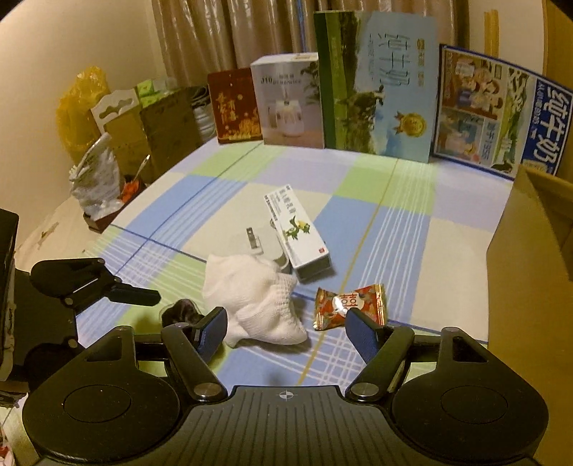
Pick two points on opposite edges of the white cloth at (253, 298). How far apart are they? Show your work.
True size ≈ 7.5 cm
Edge pixels: (252, 254), (255, 340)
Size in pixels = sqrt((255 - 252)^2 + (340 - 254)^2) = 86 px
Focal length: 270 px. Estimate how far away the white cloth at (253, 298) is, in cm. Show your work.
Distance from the camera = focal length * true size / size in pixels = 270 * 7.5 / 86 = 23.5 cm
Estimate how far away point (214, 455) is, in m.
0.037
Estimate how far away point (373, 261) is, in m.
0.286
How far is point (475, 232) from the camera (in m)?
0.294
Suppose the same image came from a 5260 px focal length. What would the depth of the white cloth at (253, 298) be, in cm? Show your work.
Distance from the camera = focal length * true size / size in pixels = 5260 * 7.5 / 86 = 458.7 cm
